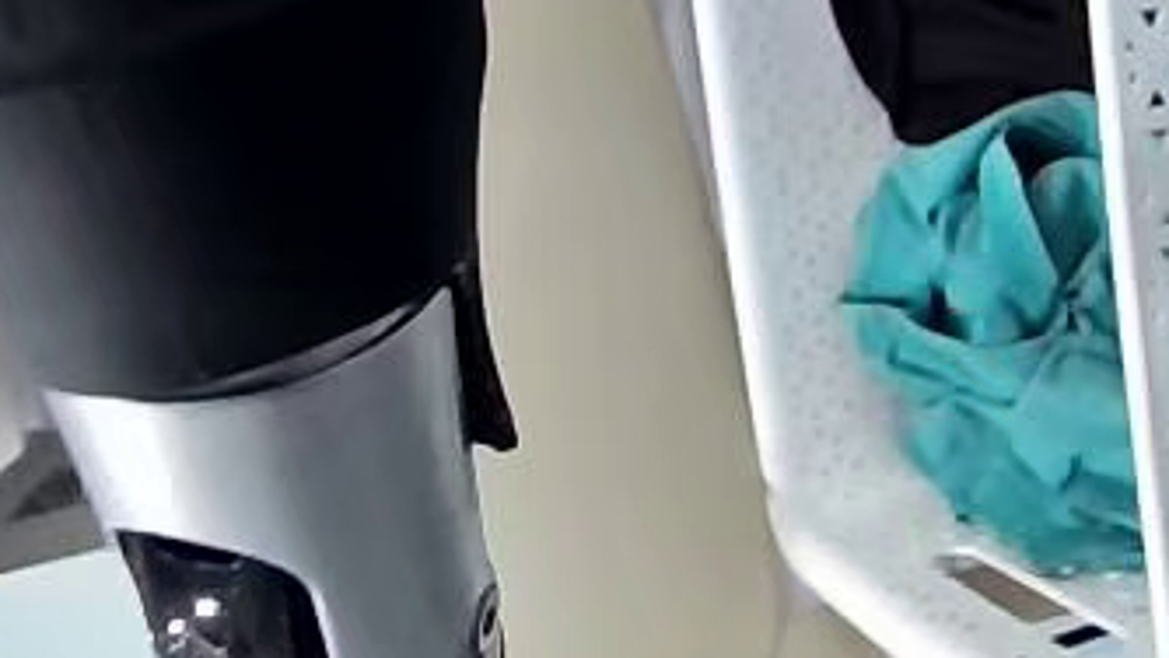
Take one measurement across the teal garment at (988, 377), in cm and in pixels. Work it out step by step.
Physical size ≈ 15.2 cm
Opposite edges: (962, 135), (1006, 539)
Apparent size = sqrt((1006 - 962)^2 + (539 - 135)^2) = 406 px
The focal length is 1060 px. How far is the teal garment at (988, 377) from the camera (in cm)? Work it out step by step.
Distance = focal length * physical size / apparent size = 1060 * 15.2 / 406 = 39.7 cm
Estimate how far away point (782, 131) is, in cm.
45.9
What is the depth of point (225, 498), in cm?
6.2
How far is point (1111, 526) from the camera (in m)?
0.361
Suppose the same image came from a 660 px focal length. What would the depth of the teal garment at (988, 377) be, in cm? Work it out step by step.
Distance = focal length * physical size / apparent size = 660 * 15.2 / 406 = 24.7 cm
